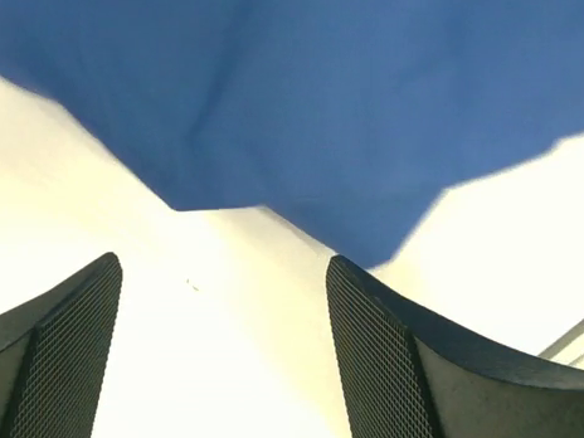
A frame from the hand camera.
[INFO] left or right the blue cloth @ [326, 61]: right
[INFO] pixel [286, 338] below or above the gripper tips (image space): below
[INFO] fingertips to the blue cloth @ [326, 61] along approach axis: 0.101 metres
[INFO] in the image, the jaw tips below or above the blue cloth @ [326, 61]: below
